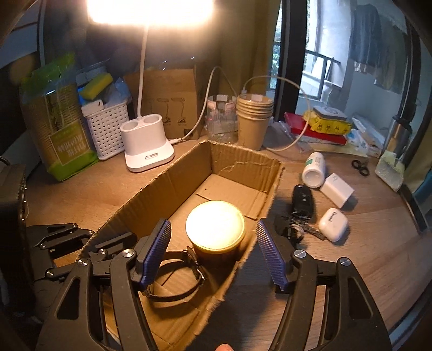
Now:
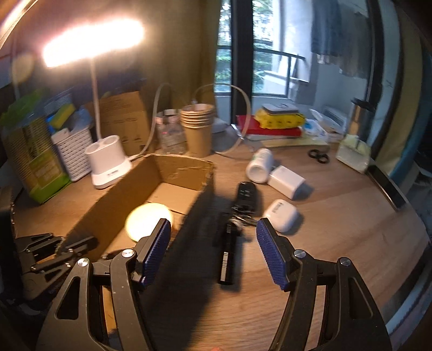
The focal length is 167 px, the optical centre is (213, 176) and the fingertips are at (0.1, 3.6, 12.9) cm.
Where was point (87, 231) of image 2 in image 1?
[126, 226]
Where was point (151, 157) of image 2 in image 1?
[207, 144]
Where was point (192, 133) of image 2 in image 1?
[246, 124]
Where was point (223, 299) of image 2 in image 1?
[277, 309]
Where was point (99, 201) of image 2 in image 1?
[143, 190]
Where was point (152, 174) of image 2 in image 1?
[204, 164]
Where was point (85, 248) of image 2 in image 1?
[121, 248]
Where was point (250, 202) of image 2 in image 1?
[308, 208]
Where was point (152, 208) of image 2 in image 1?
[219, 208]
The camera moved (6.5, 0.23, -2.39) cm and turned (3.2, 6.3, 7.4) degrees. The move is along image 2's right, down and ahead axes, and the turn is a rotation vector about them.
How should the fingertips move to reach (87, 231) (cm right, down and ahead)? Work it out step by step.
In image 1: (126, 226)
Lens distortion: too large to triangulate
Estimated depth ~ 16.9 cm
Right of the camera ~ -17.0 cm
Down from the camera ~ 7.4 cm
Offset = (right, down, depth) - fingertips = (-17.0, 7.4, 16.9) - (0.1, 3.6, 12.9) = (-17.1, 3.8, 4.0) cm
Between the fingers? no
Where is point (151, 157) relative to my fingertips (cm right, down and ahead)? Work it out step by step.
In image 1: (207, 144)
Lens distortion: too large to triangulate
Estimated depth ~ 27.6 cm
Right of the camera ~ -10.8 cm
Down from the camera ~ -3.4 cm
Offset = (right, down, depth) - fingertips = (-10.8, -3.4, 27.6) - (0.1, 3.6, 12.9) = (-10.9, -7.0, 14.7) cm
Between the fingers? no
